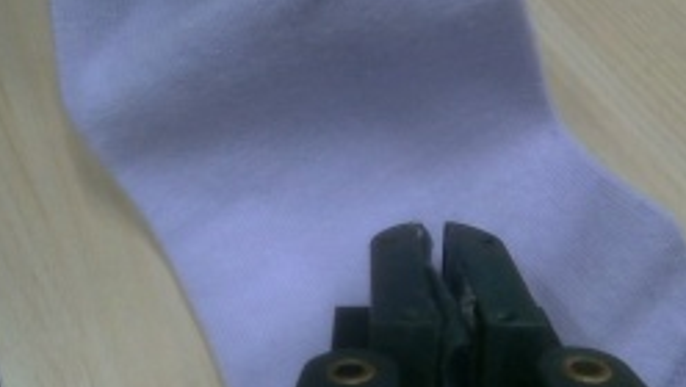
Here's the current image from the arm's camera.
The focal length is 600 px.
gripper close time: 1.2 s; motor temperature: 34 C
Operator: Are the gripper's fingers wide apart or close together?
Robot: The gripper's fingers are close together, with only a narrow gap between them.
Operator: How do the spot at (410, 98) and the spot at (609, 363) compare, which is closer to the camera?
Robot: the spot at (609, 363)
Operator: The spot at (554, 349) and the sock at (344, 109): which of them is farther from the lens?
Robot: The more distant is the sock at (344, 109).
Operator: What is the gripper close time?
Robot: The gripper close time is 1.2 s.
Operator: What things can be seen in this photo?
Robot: A pale purple piece of fabric, a wood-grain surface and a black gripper are in view.
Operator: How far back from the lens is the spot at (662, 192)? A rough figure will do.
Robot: Its depth is about 123 mm.
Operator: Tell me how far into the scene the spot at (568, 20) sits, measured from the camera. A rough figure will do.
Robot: Looks like 149 mm.
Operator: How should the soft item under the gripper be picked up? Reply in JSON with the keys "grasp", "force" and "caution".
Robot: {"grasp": "pinch a fold or an edge of the fabric", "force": "gentle but firm", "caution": "avoid pressing the fingertips hard into the table"}
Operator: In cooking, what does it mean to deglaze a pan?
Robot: Loosening browned bits with liquid
